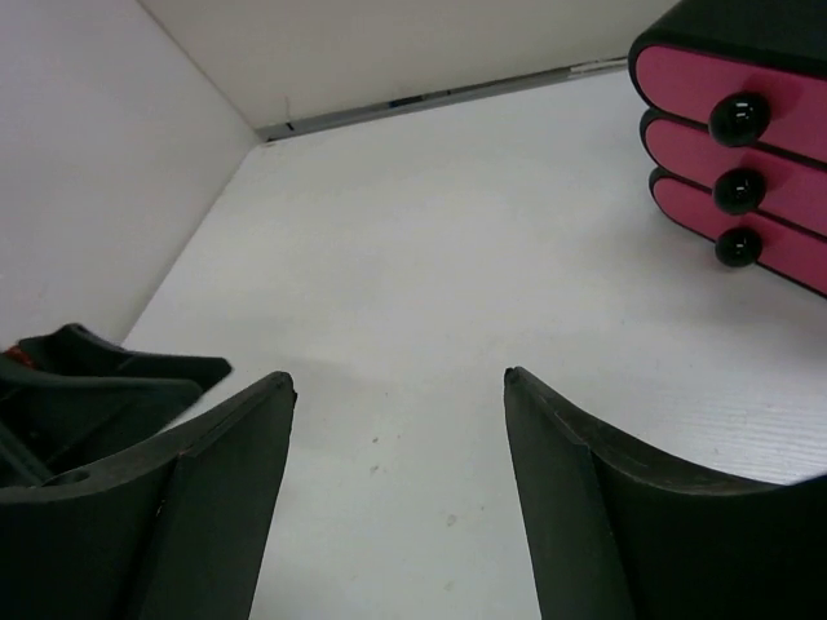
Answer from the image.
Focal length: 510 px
Seen from the wrist camera, the round black knob near <739, 119> is offset from the fingertips by 7.1 inches right.
Right now, the drawer near <751, 180> is 11.3 inches from the gripper tips.
The approach-axis offset between the TCP and the round black knob near <739, 119> is 6.8 inches.
